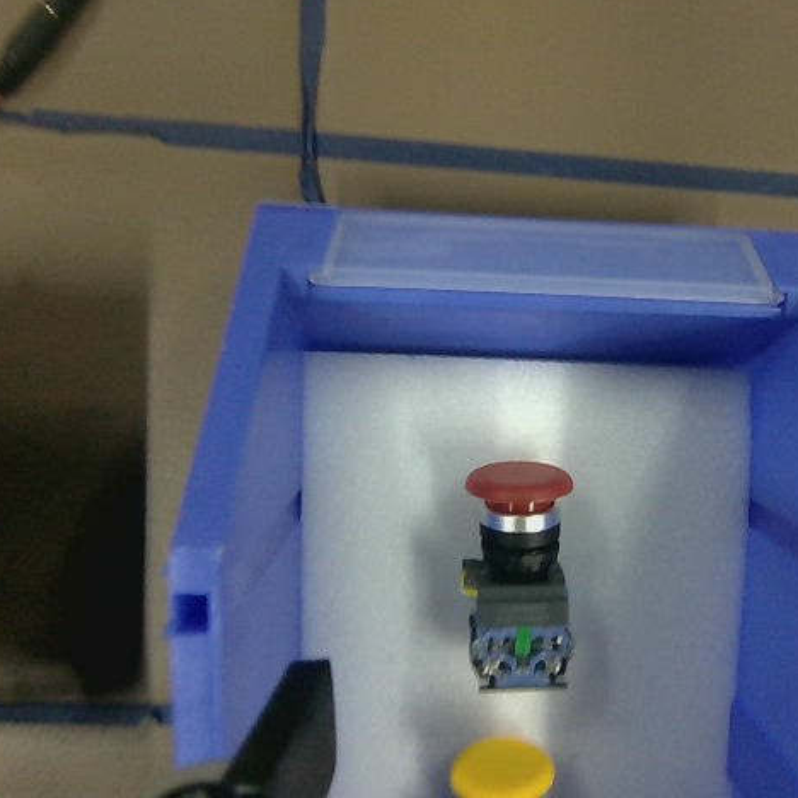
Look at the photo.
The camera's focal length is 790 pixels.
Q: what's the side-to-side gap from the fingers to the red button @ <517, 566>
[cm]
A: Maybe 1.0 cm to the left.
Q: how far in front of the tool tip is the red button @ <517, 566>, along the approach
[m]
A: About 0.114 m.
